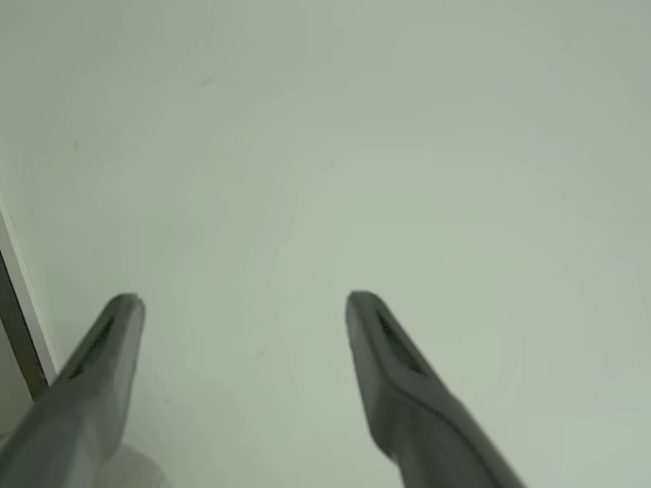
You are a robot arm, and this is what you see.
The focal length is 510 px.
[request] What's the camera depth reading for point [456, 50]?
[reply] 0.604m
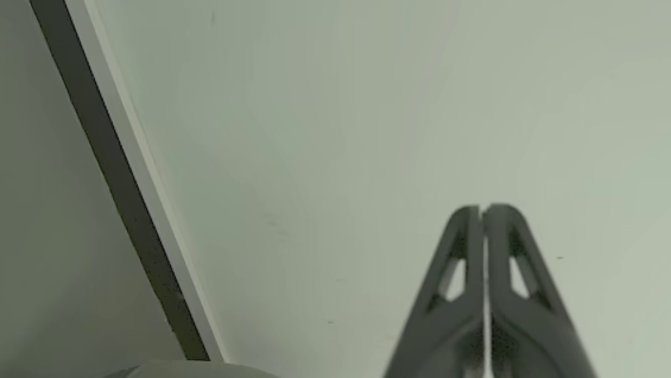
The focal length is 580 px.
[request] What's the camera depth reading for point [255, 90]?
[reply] 0.722m
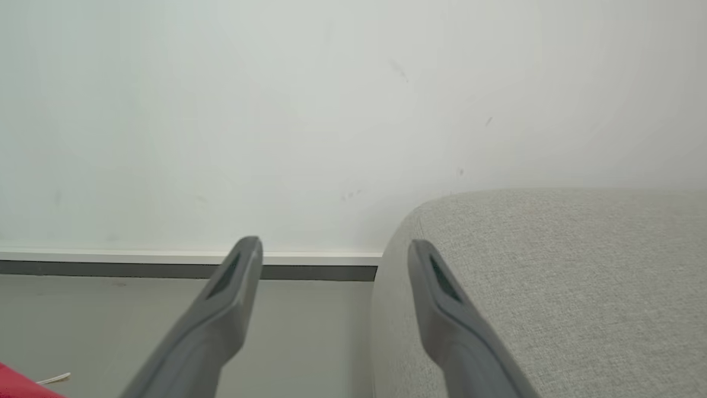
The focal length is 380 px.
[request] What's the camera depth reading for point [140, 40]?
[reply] 0.570m
